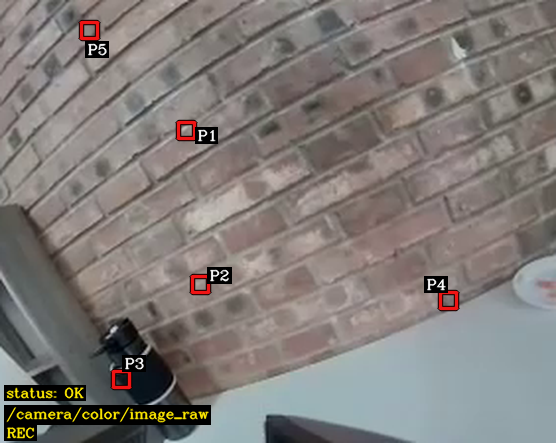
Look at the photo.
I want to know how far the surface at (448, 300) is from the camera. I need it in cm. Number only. 51.9
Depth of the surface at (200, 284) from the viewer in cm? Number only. 52.0
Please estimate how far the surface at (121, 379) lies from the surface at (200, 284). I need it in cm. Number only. 22.5
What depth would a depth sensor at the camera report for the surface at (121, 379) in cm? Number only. 42.2
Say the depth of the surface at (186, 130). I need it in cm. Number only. 47.7
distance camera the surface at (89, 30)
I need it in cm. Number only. 44.4
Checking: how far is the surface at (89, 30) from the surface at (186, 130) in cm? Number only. 27.7
